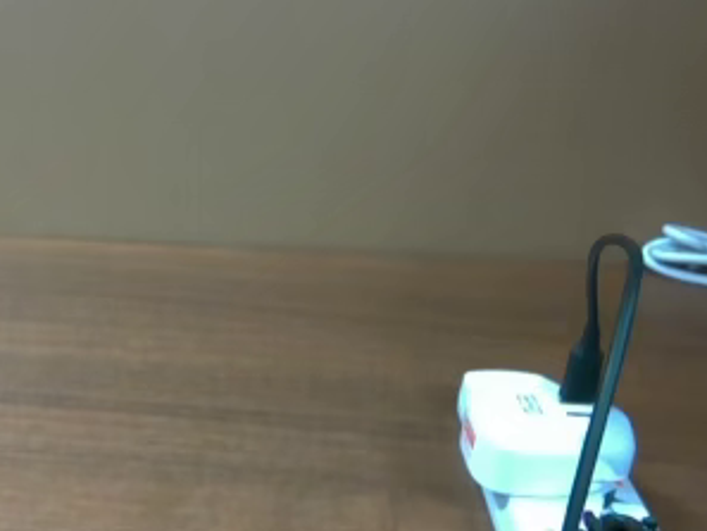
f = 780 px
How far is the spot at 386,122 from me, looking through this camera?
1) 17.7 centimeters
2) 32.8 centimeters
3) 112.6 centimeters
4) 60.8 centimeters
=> 4
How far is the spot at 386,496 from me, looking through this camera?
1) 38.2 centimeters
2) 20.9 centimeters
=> 1
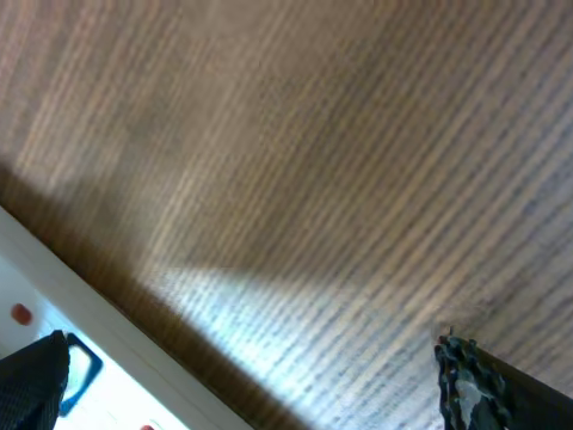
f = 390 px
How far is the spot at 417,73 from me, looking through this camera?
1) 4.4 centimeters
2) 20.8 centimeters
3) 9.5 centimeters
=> 3
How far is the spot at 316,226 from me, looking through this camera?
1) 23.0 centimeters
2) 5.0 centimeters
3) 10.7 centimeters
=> 3
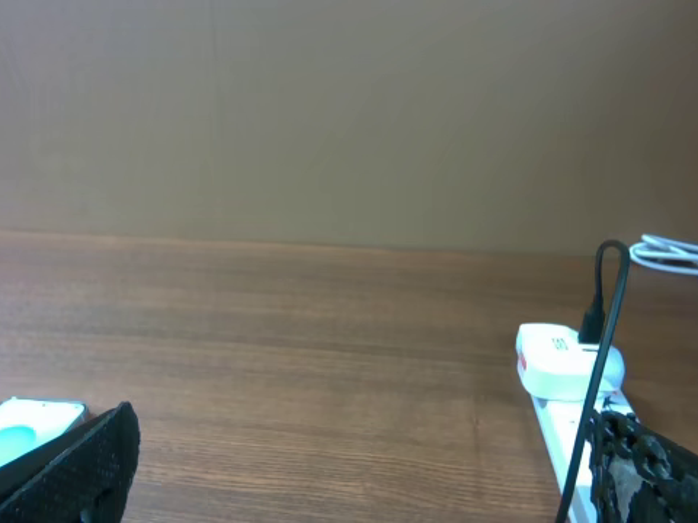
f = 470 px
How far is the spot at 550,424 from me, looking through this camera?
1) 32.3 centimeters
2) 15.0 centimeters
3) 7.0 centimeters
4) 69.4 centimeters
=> 1
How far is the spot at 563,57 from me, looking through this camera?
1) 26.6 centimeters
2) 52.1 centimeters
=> 2
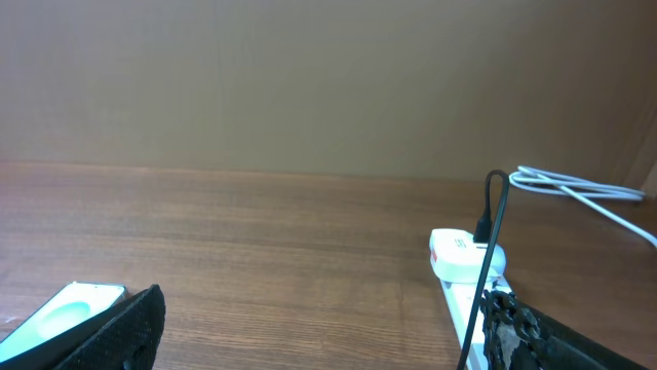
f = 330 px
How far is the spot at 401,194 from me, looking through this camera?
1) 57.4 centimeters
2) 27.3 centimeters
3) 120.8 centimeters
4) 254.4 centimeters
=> 1
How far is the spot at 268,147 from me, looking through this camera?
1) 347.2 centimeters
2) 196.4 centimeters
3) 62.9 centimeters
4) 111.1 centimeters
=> 3
